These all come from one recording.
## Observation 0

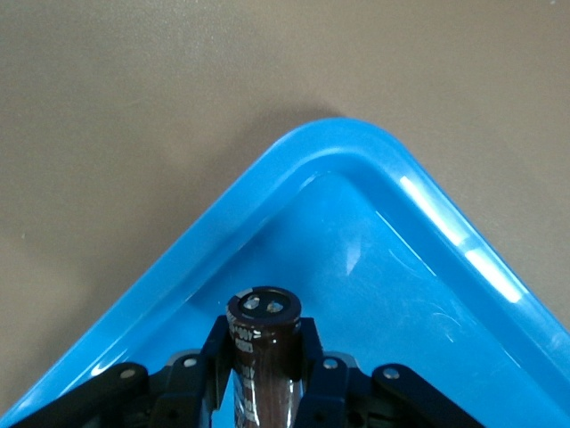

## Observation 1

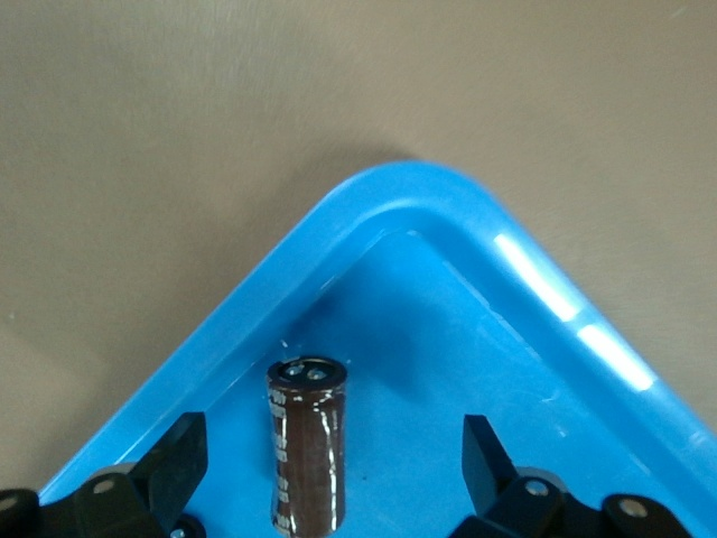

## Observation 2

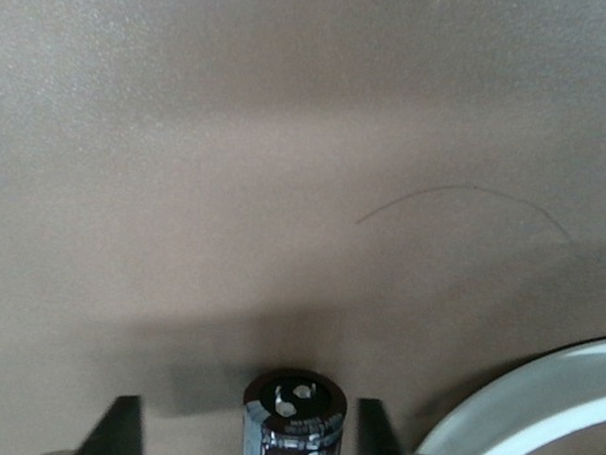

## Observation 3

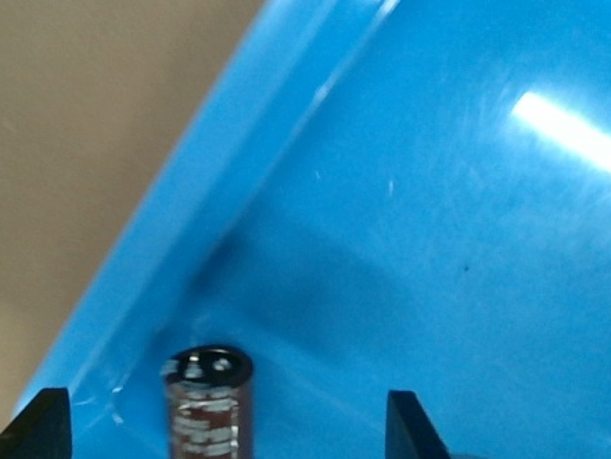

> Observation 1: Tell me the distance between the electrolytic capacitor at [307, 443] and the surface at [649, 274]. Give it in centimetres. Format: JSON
{"value_cm": 14}
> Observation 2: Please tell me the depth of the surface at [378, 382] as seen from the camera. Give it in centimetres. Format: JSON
{"value_cm": 17}
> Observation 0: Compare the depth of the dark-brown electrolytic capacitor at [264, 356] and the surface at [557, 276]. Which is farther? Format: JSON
{"value": "surface at [557, 276]"}
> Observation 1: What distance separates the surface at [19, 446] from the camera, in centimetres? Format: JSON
{"value_cm": 19}
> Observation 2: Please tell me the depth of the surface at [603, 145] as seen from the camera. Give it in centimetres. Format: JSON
{"value_cm": 14}
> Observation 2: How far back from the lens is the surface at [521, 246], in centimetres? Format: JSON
{"value_cm": 15}
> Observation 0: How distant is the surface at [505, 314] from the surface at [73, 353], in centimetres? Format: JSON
{"value_cm": 19}
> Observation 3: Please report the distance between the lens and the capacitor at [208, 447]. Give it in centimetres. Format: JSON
{"value_cm": 16}
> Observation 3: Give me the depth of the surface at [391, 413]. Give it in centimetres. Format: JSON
{"value_cm": 15}
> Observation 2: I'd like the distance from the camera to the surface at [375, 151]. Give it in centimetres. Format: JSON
{"value_cm": 14}
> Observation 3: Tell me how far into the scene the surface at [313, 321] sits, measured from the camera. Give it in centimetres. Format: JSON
{"value_cm": 18}
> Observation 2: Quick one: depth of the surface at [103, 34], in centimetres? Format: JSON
{"value_cm": 13}
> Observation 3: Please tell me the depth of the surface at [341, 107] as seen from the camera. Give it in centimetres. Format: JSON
{"value_cm": 16}
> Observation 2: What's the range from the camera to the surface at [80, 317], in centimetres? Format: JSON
{"value_cm": 16}
